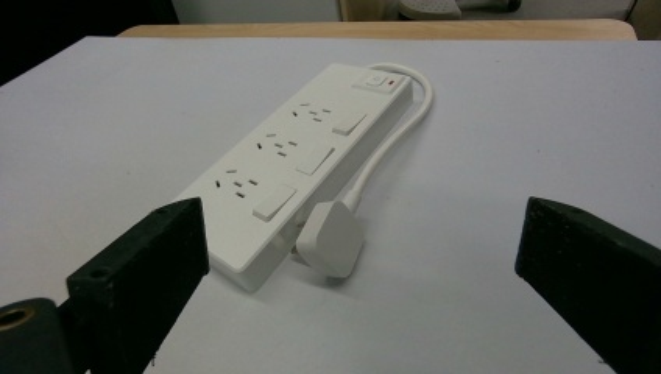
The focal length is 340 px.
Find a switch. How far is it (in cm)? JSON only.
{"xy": [272, 204], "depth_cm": 21.2}
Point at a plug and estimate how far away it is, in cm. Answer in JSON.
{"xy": [329, 242], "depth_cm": 18.4}
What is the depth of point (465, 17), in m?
1.75
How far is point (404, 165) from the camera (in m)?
0.25
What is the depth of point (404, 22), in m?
0.46
